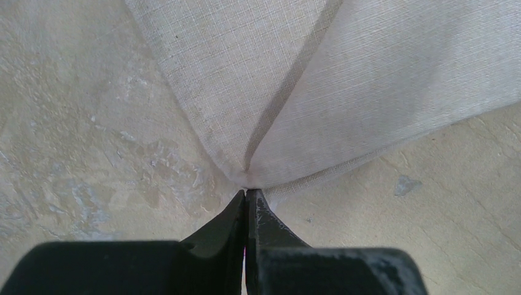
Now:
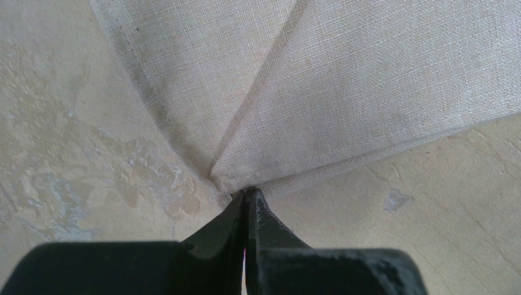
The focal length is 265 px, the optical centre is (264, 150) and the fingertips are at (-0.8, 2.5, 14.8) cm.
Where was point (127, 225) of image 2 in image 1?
[149, 226]
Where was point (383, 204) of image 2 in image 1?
[393, 190]
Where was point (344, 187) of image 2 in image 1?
[357, 175]
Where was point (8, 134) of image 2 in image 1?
[29, 142]
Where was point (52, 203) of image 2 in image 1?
[73, 209]
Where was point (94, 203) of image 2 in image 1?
[116, 205]
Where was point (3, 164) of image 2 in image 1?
[24, 172]
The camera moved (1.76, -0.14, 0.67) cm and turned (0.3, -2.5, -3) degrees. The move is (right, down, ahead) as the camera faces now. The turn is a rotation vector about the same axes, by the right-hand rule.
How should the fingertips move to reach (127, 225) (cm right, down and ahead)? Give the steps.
Same point in image 1: (149, 226)
Lens distortion: small
Without the rotation = (149, 226) rotated by (-0.3, 2.5, 3) degrees = (159, 220)
Disparity in x = 159 − 127 = 32 px
Pixels from centre = 159 − 264 = -105 px
Depth = (focal length × move right − pixels from centre × move ahead) ÷ disparity = (265 × 1.76 − (-105) × 0.67) ÷ 32 = (466.4 − (-70.35)) ÷ 32 = 536.75 ÷ 32 = 16.8 cm
Right of the camera ≈ -8.8 cm
Down from the camera ≈ 4.9 cm
Offset = (right, down, depth) − fingertips = (-8.8, 4.9, 16.8) − (-0.8, 2.5, 14.8) = (-8.0, 2.4, 2.0) cm
Between the fingers? no
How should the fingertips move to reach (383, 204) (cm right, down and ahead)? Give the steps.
Same point in image 1: (393, 190)
Lens distortion: small
Without the rotation = (393, 190) rotated by (-0.3, 2.5, 3) degrees = (405, 200)
Disparity in x = 405 − 383 = 22 px
Pixels from centre = 405 − 264 = 141 px
Depth = (focal length × move right − pixels from centre × move ahead) ÷ disparity = (265 × 1.76 − 141 × 0.67) ÷ 22 = (466.4 − 94.47) ÷ 22 = 371.93 ÷ 22 = 16.9 cm
Right of the camera = (x − centre x) × depth ÷ focal length = (383 − 264) × 16.9 ÷ 265 = 7.6 cm
Down from the camera = (y − centre y) × depth ÷ focal length = (204 − 150) × 16.9 ÷ 265 = 3.4 cm
Offset = (right, down, depth) − fingertips = (7.6, 3.4, 16.9) − (-0.8, 2.5, 14.8) = (8.4, 0.9, 2.1) cm
Between the fingers? no
